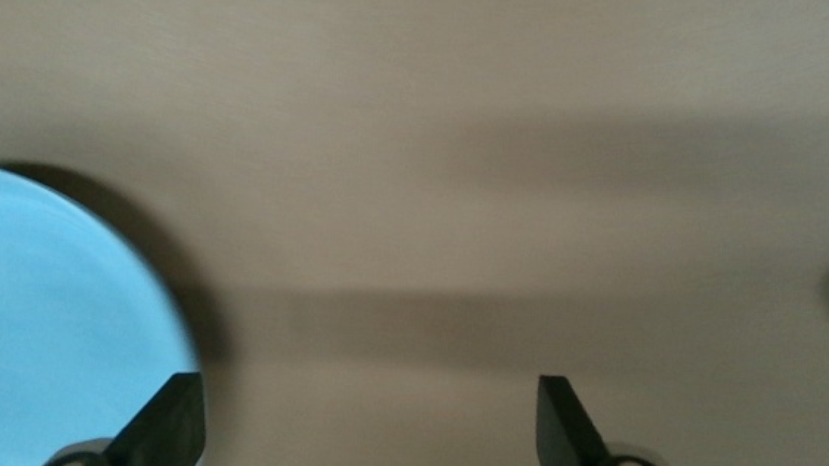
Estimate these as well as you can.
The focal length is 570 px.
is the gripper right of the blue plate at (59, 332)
Yes.
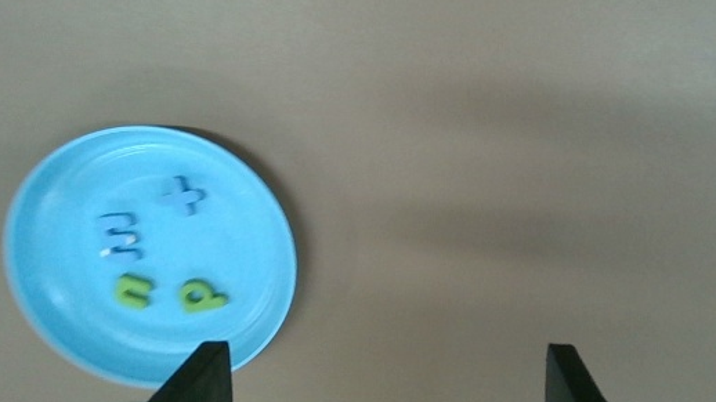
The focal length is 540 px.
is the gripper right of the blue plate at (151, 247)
Yes.
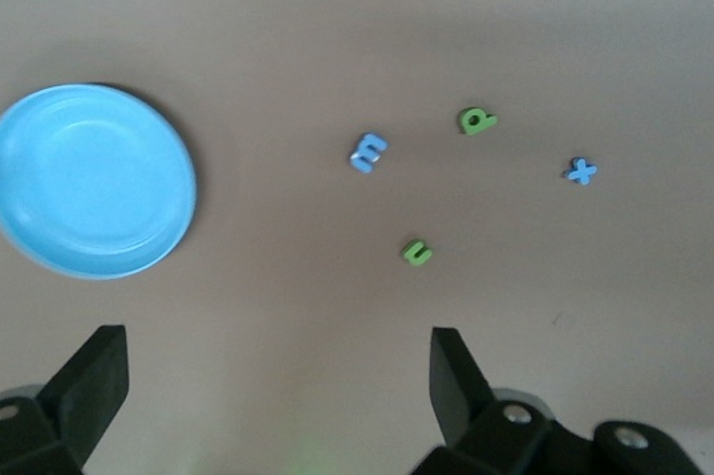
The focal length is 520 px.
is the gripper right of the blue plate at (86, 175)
Yes.
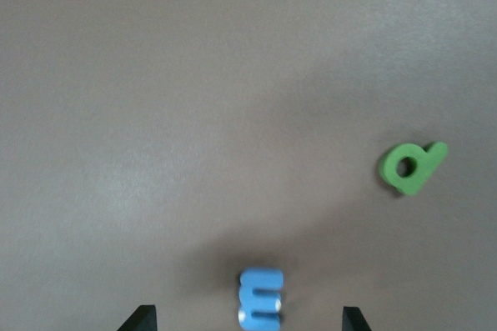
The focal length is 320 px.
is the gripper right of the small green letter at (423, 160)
No.
